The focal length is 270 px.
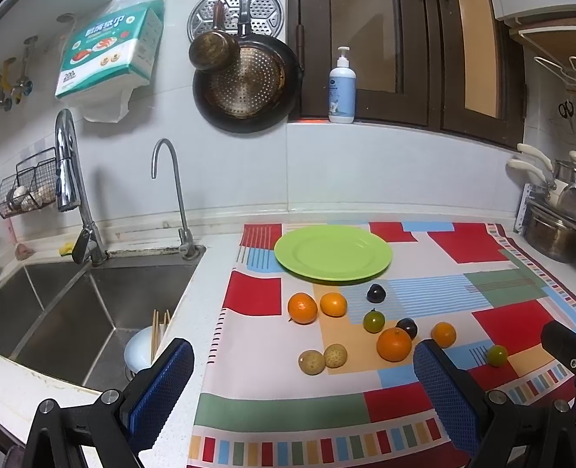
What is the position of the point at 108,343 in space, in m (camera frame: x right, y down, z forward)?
(-0.476, 0.265, 0.536)

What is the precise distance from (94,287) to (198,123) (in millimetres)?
468

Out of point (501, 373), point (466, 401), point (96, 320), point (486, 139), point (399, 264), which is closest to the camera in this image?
point (466, 401)

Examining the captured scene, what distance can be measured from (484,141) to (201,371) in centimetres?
86.1

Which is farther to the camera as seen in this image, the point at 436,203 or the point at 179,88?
the point at 436,203

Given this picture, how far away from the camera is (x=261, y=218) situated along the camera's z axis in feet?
1.991

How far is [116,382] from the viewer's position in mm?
433

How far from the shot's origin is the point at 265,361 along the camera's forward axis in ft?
0.902

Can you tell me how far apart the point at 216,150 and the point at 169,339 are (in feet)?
1.332

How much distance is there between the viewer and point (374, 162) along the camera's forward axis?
571mm

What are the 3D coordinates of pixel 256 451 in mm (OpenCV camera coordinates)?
(-31, 186, 173)

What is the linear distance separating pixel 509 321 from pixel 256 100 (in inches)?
23.29

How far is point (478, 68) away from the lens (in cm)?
51.1

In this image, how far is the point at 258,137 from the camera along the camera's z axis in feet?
1.796

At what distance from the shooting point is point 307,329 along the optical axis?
0.322 meters

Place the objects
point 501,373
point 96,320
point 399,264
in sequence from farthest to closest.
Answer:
1. point 96,320
2. point 399,264
3. point 501,373

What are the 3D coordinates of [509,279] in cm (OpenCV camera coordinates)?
(44.1, 7.6, 39.0)

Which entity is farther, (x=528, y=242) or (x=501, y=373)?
(x=528, y=242)

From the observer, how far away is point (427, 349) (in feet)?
0.289

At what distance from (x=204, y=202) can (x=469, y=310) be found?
0.579 metres

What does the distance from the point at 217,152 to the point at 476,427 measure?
60.1 centimetres

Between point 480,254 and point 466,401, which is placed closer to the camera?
point 466,401

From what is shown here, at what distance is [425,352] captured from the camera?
0.089 m
